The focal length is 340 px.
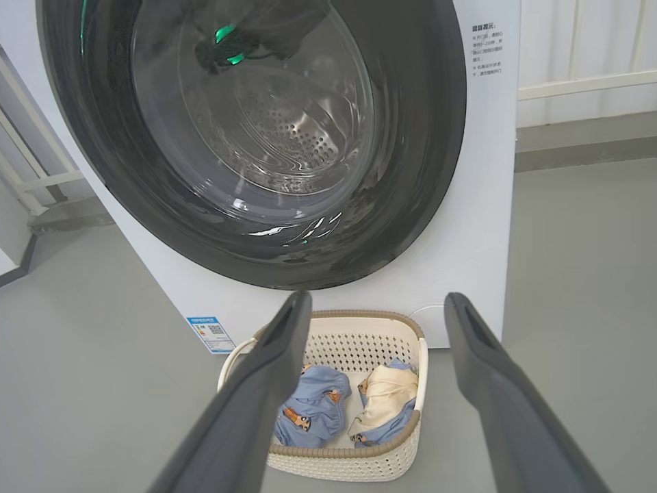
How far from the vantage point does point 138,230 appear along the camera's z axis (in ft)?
1.819

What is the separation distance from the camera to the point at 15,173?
62.99 inches

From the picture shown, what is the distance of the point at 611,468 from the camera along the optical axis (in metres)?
0.369

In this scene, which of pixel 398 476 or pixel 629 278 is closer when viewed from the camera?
pixel 398 476

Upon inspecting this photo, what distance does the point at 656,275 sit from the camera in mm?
576

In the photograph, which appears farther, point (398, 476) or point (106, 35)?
point (398, 476)

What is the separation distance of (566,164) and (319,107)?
0.980 meters

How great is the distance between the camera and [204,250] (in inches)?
19.79

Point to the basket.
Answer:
(354,454)

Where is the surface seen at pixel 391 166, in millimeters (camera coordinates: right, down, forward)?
(70, -88, 373)

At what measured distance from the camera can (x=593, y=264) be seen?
2.118ft

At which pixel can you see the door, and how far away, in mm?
[423,137], 336 mm

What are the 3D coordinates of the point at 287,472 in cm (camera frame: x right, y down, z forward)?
(-5.6, 31.6, 48.0)

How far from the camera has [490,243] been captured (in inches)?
16.83

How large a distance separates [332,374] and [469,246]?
265 mm

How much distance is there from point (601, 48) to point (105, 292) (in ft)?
5.492

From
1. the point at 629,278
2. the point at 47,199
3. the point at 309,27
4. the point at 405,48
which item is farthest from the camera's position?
the point at 47,199

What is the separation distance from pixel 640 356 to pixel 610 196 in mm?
544

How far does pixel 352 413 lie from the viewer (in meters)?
0.526
